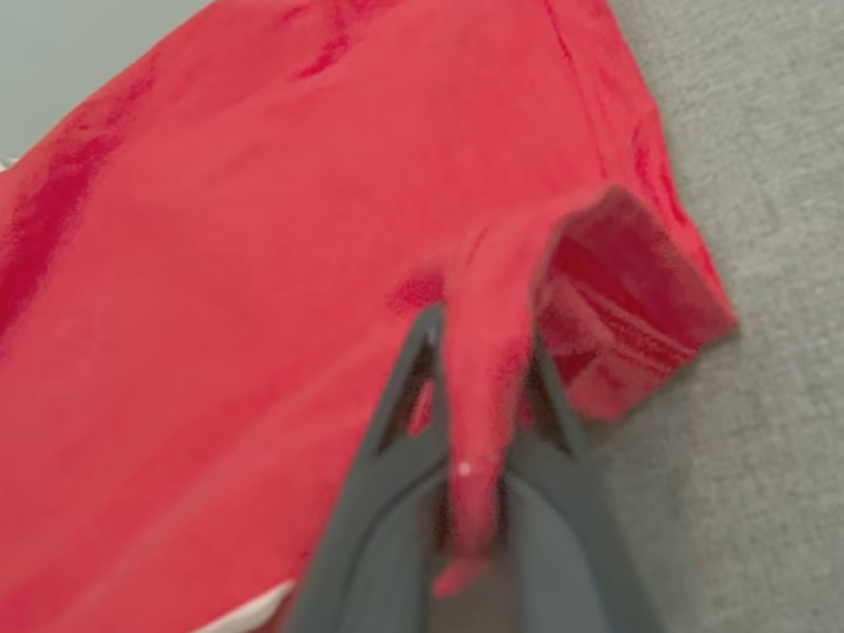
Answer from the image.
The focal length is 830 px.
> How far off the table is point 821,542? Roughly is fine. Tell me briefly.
Measured up from the table, point 821,542 is at 0 millimeters.
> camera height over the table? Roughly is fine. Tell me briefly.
The camera is 129 millimeters above the table.
